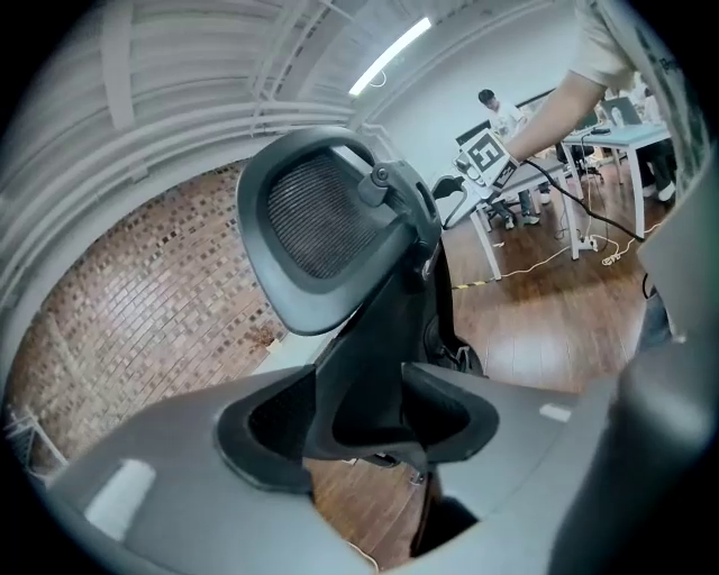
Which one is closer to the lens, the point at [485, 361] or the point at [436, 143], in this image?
the point at [485, 361]
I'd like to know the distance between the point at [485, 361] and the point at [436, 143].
around 3260 millimeters
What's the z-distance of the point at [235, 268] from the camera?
around 1147 millimeters
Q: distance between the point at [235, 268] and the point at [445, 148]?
around 3469 millimeters
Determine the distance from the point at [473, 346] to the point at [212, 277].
around 1976 millimeters
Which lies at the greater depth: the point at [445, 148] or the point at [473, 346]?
the point at [445, 148]
